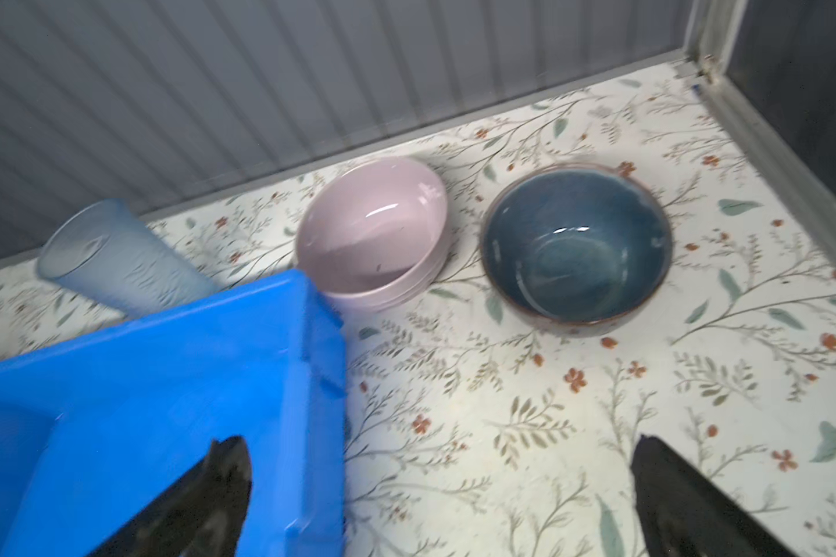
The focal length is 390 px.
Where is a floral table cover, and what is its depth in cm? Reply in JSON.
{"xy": [497, 417], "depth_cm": 30.6}
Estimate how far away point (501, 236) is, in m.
0.34
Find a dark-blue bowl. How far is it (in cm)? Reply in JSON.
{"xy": [575, 236], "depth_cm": 36.4}
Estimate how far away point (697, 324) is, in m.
0.30
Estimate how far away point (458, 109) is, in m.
0.55
